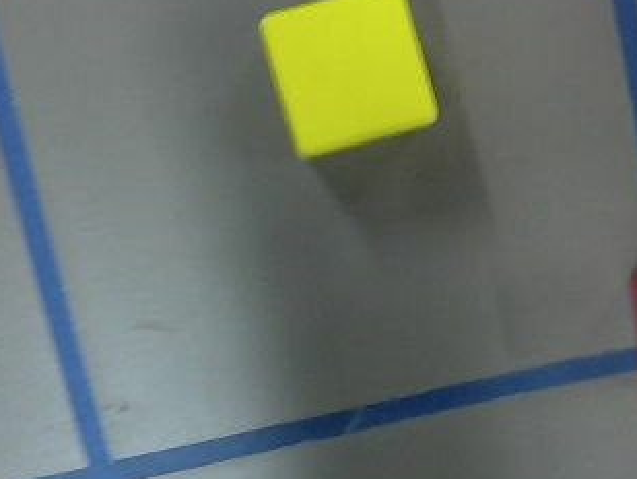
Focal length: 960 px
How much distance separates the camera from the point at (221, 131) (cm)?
37.6 cm.
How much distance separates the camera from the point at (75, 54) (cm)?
37.5 cm.
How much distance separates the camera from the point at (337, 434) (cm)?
38.7 cm.
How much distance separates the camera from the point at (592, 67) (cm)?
37.3 cm.
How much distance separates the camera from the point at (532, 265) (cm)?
38.0 cm.
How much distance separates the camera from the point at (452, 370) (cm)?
38.4 cm.
